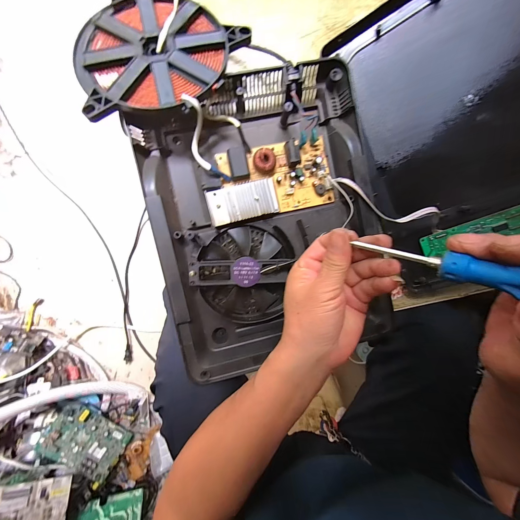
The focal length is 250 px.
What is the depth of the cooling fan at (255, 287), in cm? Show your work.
Endpoints: (245, 224), (245, 324)
Actual size ≈ 13.1 cm
Size in the image = 324 − 224 = 100 px
Depth = focal length × actual size ÷ size in the image = 250 × 13.1 ÷ 100 = 32.8 cm
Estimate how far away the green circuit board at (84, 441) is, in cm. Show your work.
Endpoints: (49, 423), (116, 463)
Actual size ≈ 22.2 cm
Size in the image = √((116 − 49)² + (463 − 423)²) = 78 px
Depth = focal length × actual size ÷ size in the image = 250 × 22.2 ÷ 78 = 71.2 cm
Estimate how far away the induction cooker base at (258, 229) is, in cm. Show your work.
Endpoints: (180, 106), (250, 372)
Actual size ≈ 36.1 cm
Size in the image = √((250 − 180)² + (372 − 106)²) = 275 px
Depth = focal length × actual size ÷ size in the image = 250 × 36.1 ÷ 275 = 32.8 cm
